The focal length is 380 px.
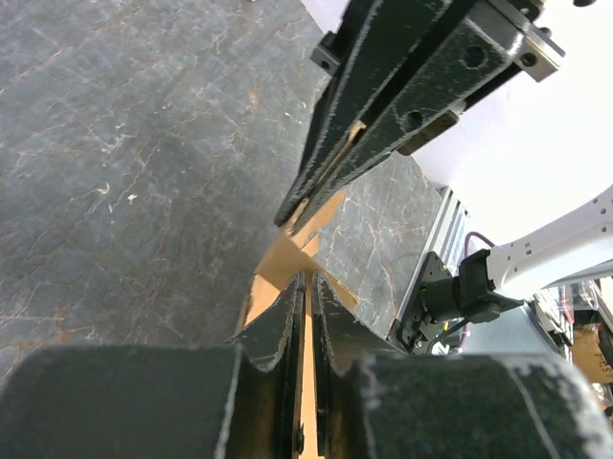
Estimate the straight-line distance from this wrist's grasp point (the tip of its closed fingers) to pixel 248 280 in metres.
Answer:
0.273

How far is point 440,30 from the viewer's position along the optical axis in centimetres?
13.1

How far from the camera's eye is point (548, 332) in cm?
88.3

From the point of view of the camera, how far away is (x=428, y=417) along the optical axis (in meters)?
0.033

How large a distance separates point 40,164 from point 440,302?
52.3cm

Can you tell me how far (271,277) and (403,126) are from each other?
84 mm

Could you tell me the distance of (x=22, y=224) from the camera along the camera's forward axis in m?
0.292

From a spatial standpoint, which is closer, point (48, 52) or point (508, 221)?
point (48, 52)

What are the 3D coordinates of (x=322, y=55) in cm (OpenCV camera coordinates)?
(0.5, -9.3, 19.9)

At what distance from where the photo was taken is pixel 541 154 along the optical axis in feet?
2.250

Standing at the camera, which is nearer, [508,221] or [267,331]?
[267,331]

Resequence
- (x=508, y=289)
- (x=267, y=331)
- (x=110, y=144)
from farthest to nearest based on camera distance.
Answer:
1. (x=508, y=289)
2. (x=110, y=144)
3. (x=267, y=331)

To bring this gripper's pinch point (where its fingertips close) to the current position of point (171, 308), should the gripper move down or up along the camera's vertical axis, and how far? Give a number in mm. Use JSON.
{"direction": "down", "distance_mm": 53}

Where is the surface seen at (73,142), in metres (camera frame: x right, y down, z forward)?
(-0.216, -0.079, 0.336)

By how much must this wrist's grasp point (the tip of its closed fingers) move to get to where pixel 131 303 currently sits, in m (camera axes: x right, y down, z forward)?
(-0.155, 0.045, 0.177)

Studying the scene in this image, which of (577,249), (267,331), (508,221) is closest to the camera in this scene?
(267,331)

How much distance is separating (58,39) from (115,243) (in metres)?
0.208

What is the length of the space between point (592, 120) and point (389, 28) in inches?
25.77

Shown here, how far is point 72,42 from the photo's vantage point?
1.196 feet

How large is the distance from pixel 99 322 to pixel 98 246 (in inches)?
2.57

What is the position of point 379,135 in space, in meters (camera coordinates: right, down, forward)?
(0.028, -0.040, 0.159)

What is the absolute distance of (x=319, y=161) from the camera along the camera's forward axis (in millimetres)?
169

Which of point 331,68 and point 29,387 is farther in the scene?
point 331,68

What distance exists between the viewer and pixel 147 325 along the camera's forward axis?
32.8cm

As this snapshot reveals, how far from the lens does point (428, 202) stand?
735mm

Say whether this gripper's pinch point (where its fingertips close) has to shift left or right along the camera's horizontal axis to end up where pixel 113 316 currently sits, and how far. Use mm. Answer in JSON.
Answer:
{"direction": "left", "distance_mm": 165}

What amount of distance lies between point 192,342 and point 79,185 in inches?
6.86
